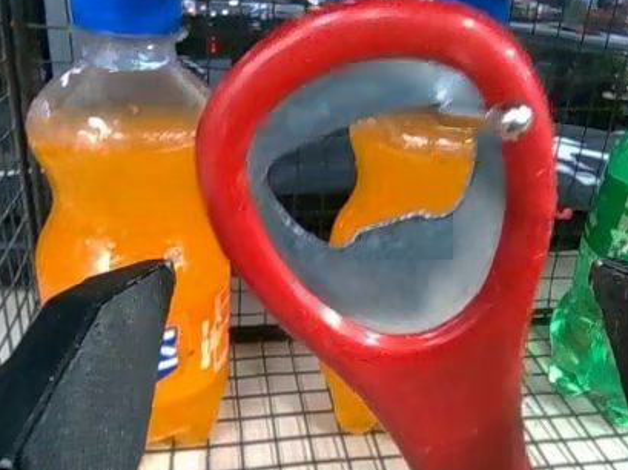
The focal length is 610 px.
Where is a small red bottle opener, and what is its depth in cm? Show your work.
Location: (441, 384)
Endpoints: (235, 268), (541, 268)
Size in pixels = 541 - 235 = 306 px
True size ≈ 4.1 cm
Distance = focal length * true size / size in pixels = 610 * 4.1 / 306 = 8.2 cm
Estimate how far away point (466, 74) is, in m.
0.073
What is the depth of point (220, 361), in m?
0.219
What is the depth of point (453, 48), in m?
0.071
